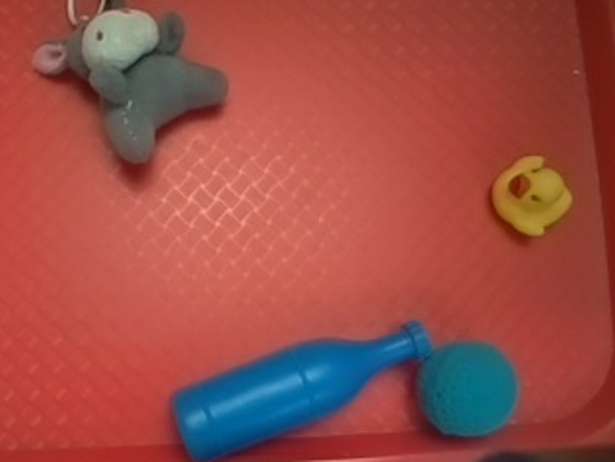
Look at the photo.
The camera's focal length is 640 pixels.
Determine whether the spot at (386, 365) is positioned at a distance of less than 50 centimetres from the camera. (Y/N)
Y
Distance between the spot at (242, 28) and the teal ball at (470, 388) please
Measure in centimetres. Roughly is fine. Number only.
19
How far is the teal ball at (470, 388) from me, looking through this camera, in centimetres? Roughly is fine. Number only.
26
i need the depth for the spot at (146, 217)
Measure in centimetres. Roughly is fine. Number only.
29
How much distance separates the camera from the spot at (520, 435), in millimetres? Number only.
288
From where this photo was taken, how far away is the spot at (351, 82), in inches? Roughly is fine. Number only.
12
